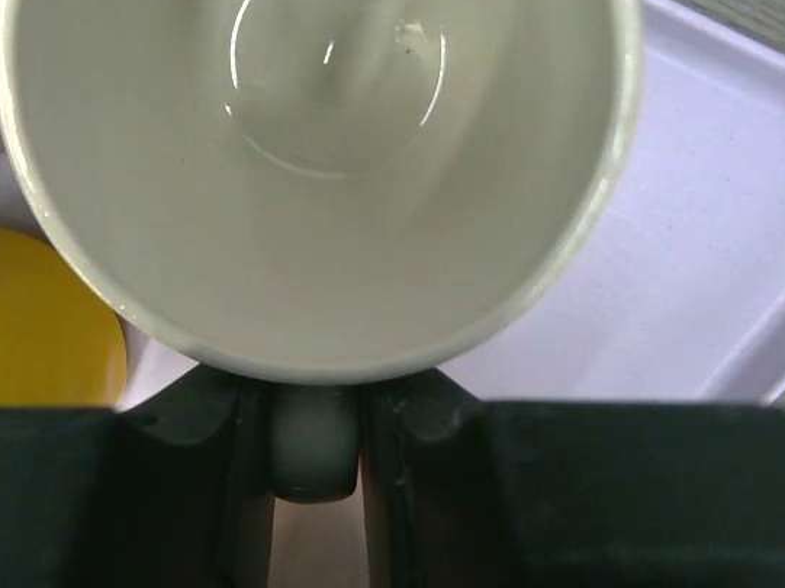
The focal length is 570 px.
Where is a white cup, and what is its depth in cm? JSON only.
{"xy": [317, 129], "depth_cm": 14.3}
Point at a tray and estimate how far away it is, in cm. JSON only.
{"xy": [675, 305], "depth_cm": 16.4}
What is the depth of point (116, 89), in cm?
9.9
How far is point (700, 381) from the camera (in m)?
0.17
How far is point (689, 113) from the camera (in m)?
0.14
